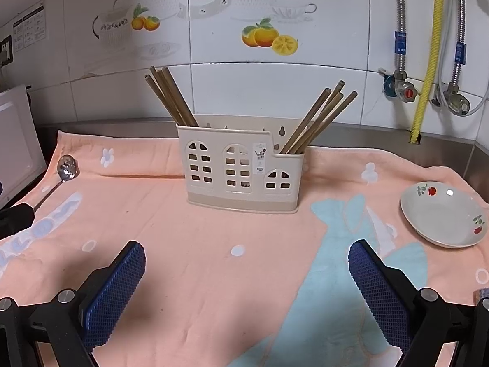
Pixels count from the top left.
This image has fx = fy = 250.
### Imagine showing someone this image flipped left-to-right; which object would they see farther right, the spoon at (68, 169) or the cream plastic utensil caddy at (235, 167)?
the spoon

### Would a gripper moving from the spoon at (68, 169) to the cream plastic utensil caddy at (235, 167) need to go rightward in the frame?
yes

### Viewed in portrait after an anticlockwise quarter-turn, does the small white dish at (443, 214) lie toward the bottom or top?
top

